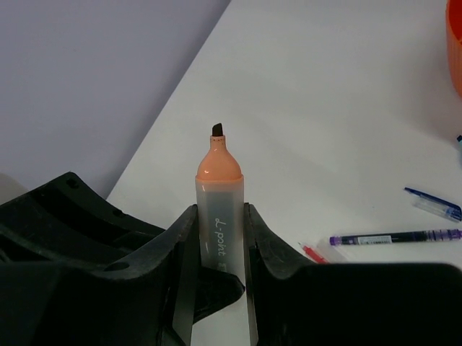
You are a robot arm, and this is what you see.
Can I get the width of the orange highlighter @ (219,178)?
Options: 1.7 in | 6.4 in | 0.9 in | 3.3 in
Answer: 0.9 in
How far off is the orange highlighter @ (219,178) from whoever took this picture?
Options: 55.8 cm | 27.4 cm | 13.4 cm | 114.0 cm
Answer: 13.4 cm
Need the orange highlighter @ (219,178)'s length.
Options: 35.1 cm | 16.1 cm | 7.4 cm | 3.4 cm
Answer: 7.4 cm
